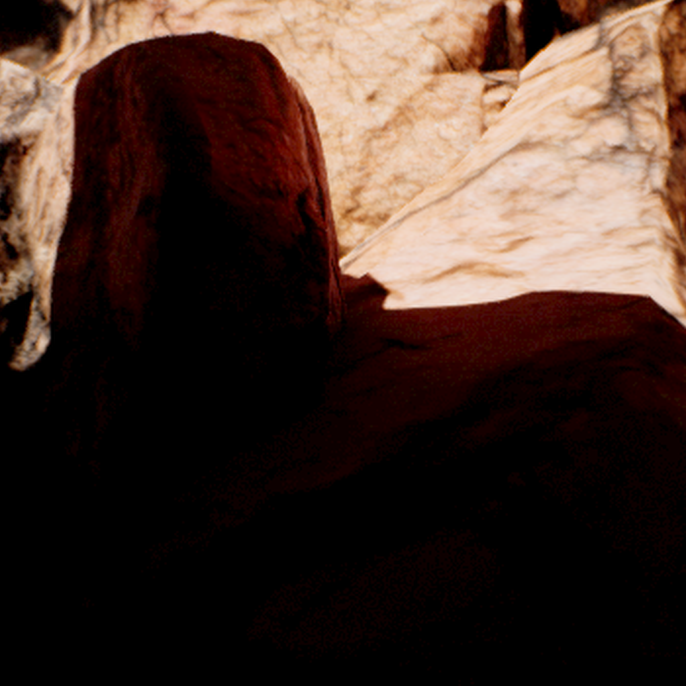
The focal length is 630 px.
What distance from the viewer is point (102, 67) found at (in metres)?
6.63

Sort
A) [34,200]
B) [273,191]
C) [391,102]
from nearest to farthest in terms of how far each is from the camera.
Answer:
[273,191] → [34,200] → [391,102]

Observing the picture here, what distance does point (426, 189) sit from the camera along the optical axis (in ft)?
42.8

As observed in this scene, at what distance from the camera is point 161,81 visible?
5.41m

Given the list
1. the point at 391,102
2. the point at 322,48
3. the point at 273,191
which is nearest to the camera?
the point at 273,191

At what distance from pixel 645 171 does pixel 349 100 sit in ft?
21.5

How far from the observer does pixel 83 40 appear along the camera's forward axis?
16251 mm

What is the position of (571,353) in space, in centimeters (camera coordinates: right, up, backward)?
(215, -11, -571)

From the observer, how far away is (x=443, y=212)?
439 inches

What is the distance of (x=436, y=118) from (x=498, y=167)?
318cm

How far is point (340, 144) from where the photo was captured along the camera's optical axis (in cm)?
1369

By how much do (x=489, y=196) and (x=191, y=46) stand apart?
20.9ft

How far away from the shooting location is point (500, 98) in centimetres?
1491

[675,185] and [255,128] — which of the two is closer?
[255,128]

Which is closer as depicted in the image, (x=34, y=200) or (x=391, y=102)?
(x=34, y=200)

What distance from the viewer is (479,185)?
11.2m

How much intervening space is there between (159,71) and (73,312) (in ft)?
8.14

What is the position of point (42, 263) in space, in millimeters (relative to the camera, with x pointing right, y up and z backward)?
(-3330, 869, -7368)

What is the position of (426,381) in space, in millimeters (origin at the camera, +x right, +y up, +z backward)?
(819, -372, -5932)

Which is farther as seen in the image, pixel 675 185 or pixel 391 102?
pixel 391 102

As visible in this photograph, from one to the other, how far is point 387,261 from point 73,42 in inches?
469

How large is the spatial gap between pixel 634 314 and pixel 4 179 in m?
7.30

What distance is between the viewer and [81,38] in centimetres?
1632
